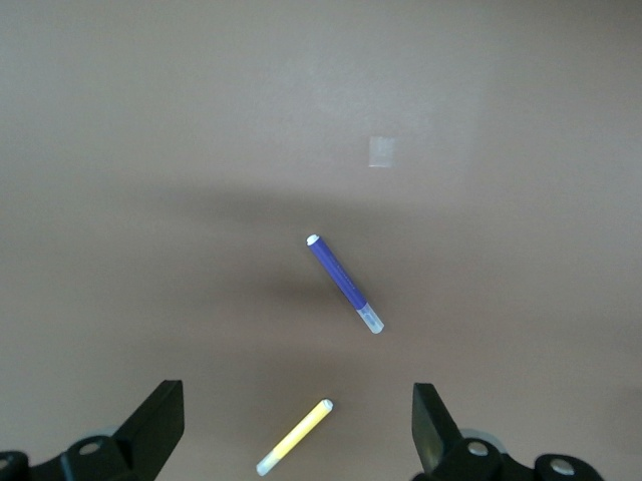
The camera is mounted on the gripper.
Which direction, up or down in its own view, must the hand go to point right at the small pale scrap at (382, 145)? Tell me briefly. Answer: Up.
What's the distance to the small pale scrap at (382, 145) from the camera position? Answer in a sentence. Answer: It's about 398 millimetres away.
What left-right shift would put the TCP in line with the small pale scrap at (382, 145)? Answer in a sentence. Answer: That's 70 millimetres to the right.
